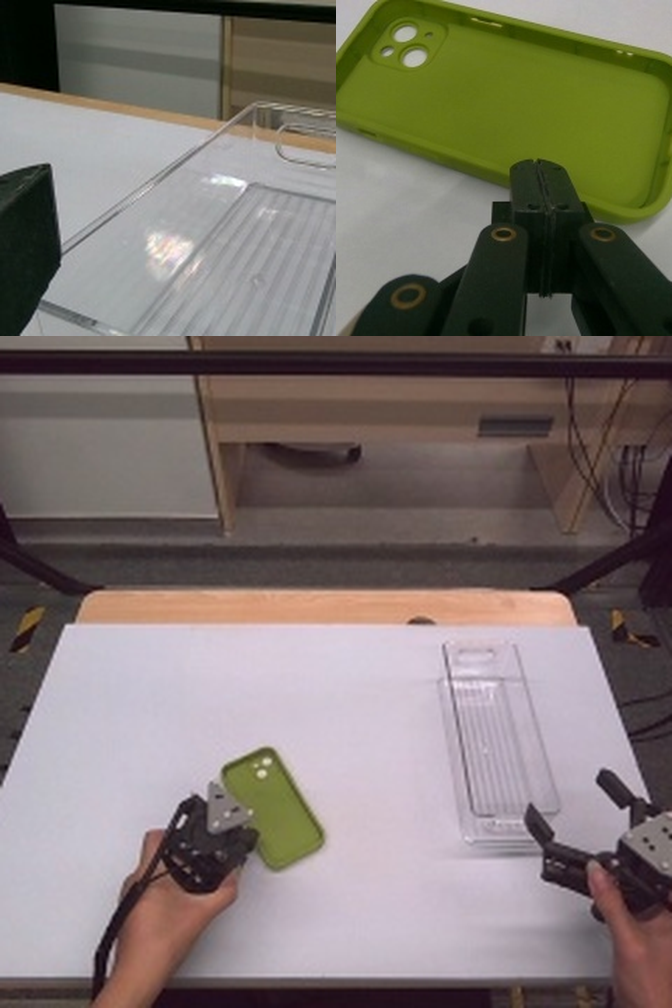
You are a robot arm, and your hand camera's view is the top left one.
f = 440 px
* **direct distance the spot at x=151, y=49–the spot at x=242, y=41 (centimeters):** 36.6
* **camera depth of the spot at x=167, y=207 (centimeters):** 24.3
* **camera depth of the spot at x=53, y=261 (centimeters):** 9.7
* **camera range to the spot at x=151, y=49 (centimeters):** 169.1
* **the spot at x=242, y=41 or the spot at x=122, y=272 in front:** spot at x=122, y=272
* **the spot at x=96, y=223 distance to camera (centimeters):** 18.8
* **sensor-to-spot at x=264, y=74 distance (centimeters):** 152.7
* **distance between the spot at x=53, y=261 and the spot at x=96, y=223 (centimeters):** 9.2
